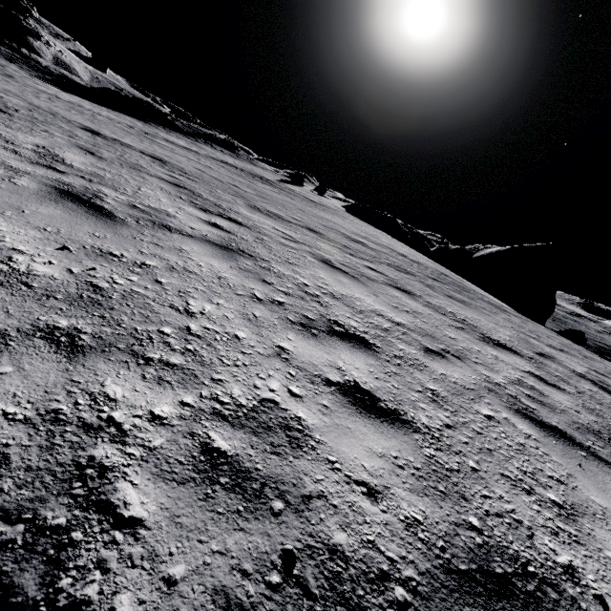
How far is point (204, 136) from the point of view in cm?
3641

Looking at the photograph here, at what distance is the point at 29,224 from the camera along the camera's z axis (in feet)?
8.48

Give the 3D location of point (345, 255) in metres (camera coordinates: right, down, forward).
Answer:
(1.03, -1.31, 7.96)

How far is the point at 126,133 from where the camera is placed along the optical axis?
14.3 meters

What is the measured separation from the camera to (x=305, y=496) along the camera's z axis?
4.48 feet

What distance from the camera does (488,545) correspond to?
1530 millimetres

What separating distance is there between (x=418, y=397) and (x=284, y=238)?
4945 mm

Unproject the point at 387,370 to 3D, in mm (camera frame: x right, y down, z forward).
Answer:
(762, 611, 2854)

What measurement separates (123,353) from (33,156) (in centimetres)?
482

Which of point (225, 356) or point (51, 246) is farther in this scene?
point (51, 246)

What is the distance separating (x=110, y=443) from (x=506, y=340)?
7107mm

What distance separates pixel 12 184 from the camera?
10.6 feet

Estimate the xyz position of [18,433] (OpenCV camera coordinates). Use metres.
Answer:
(-1.06, 0.47, 1.13)

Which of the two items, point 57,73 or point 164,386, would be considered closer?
point 164,386

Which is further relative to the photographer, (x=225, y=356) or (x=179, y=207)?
(x=179, y=207)

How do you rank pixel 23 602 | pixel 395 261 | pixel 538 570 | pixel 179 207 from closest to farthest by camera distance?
1. pixel 23 602
2. pixel 538 570
3. pixel 179 207
4. pixel 395 261

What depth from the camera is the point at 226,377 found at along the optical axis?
1.87 meters

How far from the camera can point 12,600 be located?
0.78m

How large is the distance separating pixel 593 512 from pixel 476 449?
86 cm

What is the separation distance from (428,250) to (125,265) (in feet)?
111

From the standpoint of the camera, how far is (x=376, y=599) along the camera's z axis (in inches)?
43.9

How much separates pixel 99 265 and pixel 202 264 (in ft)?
3.48

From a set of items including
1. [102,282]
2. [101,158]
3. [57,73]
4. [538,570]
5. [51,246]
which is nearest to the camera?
[538,570]
